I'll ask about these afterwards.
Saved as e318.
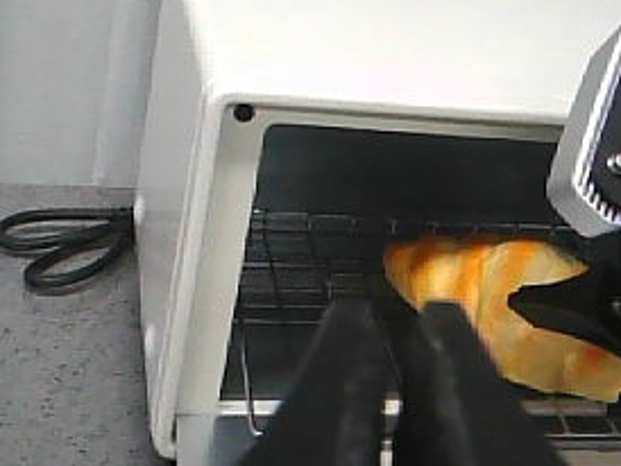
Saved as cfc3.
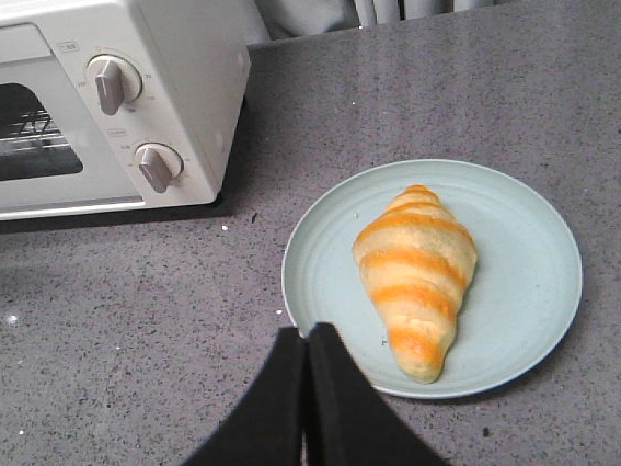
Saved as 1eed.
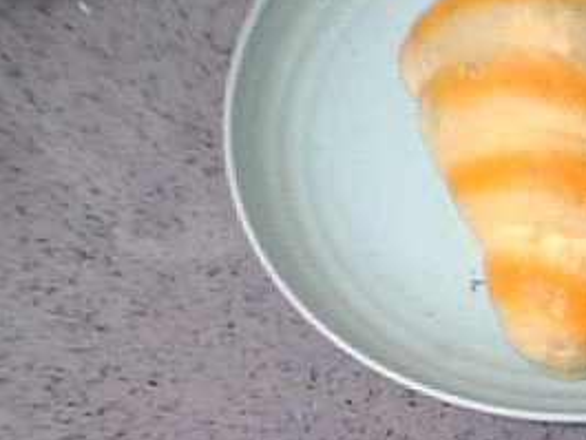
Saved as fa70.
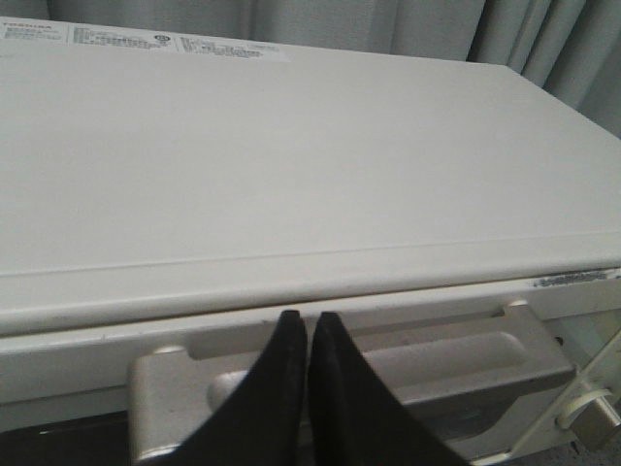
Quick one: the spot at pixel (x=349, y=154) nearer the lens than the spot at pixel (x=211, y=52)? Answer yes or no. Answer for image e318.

No.

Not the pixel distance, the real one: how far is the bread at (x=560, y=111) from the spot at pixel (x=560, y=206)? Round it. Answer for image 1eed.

1 inch.

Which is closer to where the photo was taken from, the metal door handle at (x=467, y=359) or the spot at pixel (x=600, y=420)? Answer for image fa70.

The metal door handle at (x=467, y=359).

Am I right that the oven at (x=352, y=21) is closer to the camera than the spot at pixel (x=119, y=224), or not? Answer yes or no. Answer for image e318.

Yes.

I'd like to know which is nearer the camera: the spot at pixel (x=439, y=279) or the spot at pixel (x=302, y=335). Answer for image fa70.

The spot at pixel (x=302, y=335).

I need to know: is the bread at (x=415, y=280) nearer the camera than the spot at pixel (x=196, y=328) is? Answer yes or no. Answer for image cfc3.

Yes.

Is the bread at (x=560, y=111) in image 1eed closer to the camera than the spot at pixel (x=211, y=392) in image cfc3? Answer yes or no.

Yes.

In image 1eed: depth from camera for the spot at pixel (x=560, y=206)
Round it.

11 inches.

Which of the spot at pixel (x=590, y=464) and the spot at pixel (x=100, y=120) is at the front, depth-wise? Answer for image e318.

The spot at pixel (x=590, y=464).

